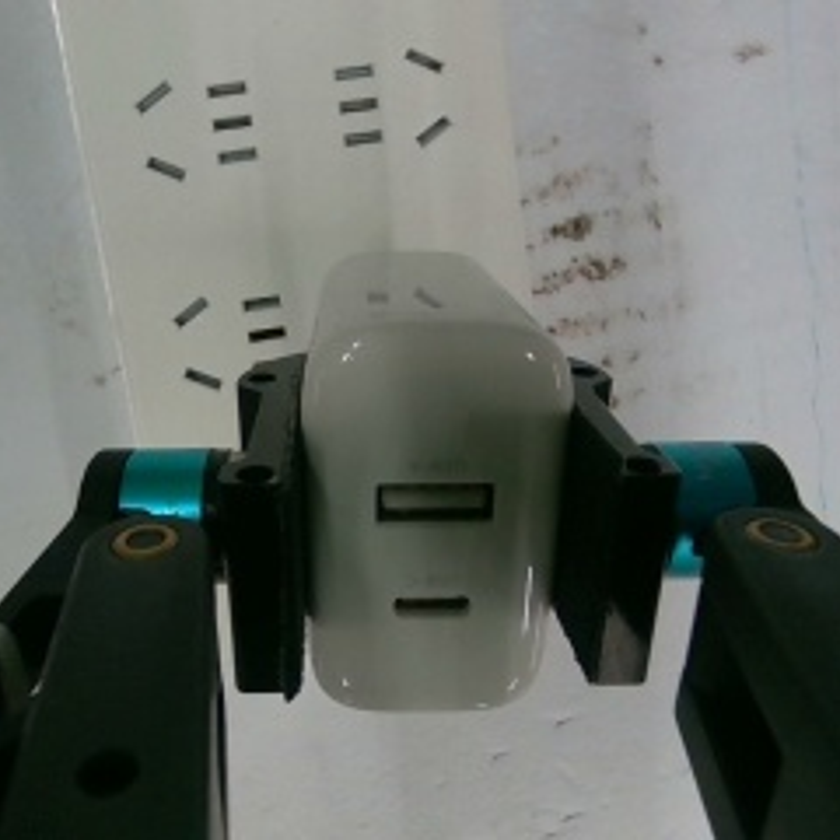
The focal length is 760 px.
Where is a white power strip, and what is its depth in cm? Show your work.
Location: (295, 124)
Endpoints: (100, 227), (517, 178)
Size in pixels = sqrt((517 - 100)**2 + (227 - 178)**2) = 420 px
Real size ~ 8.4 cm
Distance = focal length * real size / size in pixels = 760 * 8.4 / 420 = 15.2 cm
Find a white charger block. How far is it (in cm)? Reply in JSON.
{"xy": [439, 393], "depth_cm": 8.7}
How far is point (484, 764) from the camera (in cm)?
20.3
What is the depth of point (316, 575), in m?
0.096
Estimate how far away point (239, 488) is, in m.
0.079
